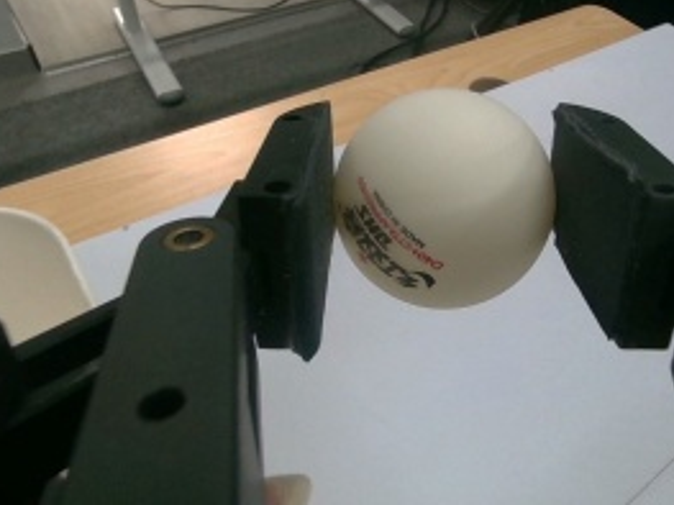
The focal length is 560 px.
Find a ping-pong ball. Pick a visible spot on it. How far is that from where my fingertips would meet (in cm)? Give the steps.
Where the fingertips would meet: at (431, 173), depth ≈ 10.8 cm
Ping-pong ball: at (416, 244), depth ≈ 10.1 cm
Forward = object depth - fingertip depth = 10.1 - 10.8 = -0.7 cm
Right of the fingertips ≈ -0.3 cm
Down from the fingertips ≈ 1.3 cm
Straight-line distance = √(forward² + right² + down²) = √((-0.7)² + (-0.3)² + 1.3²) = 1.5 cm
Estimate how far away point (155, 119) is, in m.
1.514
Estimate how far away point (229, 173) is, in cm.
44.2
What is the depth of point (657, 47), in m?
0.604
